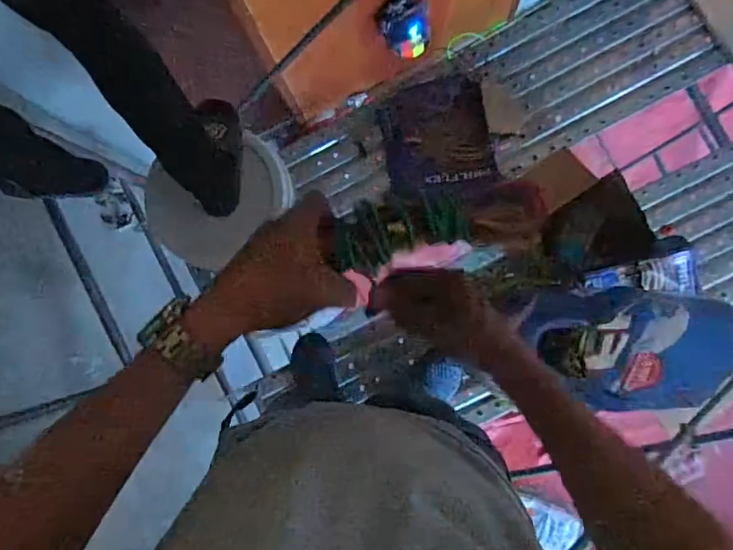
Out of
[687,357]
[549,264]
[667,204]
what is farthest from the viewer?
[667,204]

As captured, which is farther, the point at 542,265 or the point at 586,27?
the point at 586,27

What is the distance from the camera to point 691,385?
957mm

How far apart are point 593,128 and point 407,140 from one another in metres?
0.539

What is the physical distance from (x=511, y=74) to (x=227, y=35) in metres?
0.820

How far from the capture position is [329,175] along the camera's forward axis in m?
1.492

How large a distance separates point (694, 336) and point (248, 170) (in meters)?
0.942

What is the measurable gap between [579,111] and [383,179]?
22.73 inches

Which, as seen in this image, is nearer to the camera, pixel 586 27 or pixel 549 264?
pixel 549 264

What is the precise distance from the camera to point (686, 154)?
2.138 metres

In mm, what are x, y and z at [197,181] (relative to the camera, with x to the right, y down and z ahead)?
(-350, -194, 1081)

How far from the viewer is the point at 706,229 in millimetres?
1393

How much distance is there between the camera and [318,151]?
146.9cm

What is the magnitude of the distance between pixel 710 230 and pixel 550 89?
58.4 cm

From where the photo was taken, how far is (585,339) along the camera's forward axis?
1.124m

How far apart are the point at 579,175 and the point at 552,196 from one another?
114mm

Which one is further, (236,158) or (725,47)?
(725,47)

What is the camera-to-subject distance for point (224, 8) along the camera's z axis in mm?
1135

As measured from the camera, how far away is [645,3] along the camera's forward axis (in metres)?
1.500

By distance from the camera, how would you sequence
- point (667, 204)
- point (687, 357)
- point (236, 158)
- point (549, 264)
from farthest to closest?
1. point (667, 204)
2. point (549, 264)
3. point (236, 158)
4. point (687, 357)

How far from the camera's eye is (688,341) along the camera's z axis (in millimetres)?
956

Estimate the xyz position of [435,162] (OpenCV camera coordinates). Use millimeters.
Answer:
(187, -304, 1407)

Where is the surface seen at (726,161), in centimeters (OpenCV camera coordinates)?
(99.0, -31.2, 143.3)
